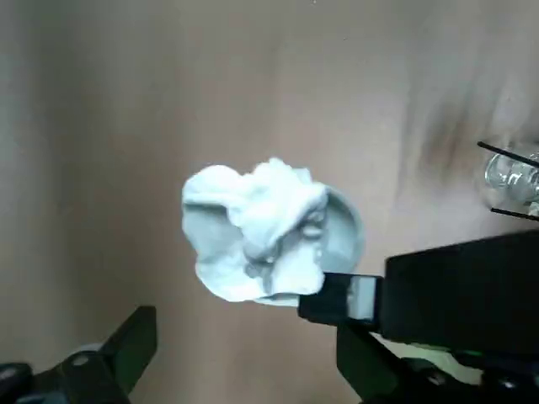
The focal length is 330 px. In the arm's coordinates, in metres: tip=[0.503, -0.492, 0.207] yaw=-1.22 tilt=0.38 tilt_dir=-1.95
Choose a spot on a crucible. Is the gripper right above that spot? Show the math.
Crucible: at (338, 231)
Where the gripper would land: (208, 186)
Error right in the image: about 0.041 m
Error up in the image: about 0.037 m (measured parallel to the ground, though from here the point appears below the landing spot)
Image right, in the arm's axes = (cos(yaw), sin(yaw)) = (cos(-1.22), sin(-1.22)) = (0.344, -0.939)
Image up, in the arm's axes = (-sin(yaw), cos(yaw)) = (0.939, 0.344)
Move = error right * image right + error up * image up = 0.041 * (0.344, -0.939) + 0.037 * (0.939, 0.344) = (0.049, -0.026) m
Goal = tip + move = (0.503, -0.492) + (0.049, -0.026) = (0.552, -0.518) m
Length of the move = sqrt(0.049^2 + (-0.026)^2) = 0.055 m
Lined up (within 0.02 m)? 0.055 >= 0.02, so no
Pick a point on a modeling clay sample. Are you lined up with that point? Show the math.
Modeling clay sample: at (257, 221)
Where the gripper would land: (208, 186)
Error right in the image: about 0.000 m
Error up in the image: about 0.053 m (measured parallel to the ground, though from here the point appears below the landing spot)
Image right, in the arm's axes = (cos(yaw), sin(yaw)) = (cos(-1.22), sin(-1.22)) = (0.344, -0.939)
Image up, in the arm's axes = (-sin(yaw), cos(yaw)) = (0.939, 0.344)
Move = error right * image right + error up * image up = 0.000 * (0.344, -0.939) + 0.053 * (0.939, 0.344) = (0.050, 0.018) m
Goal = tip + move = (0.503, -0.492) + (0.050, 0.018) = (0.553, -0.474) m
Length of the move = sqrt(0.050^2 + 0.018^2) = 0.053 m
Lined up (within 0.02 m)? 0.053 >= 0.02, so no
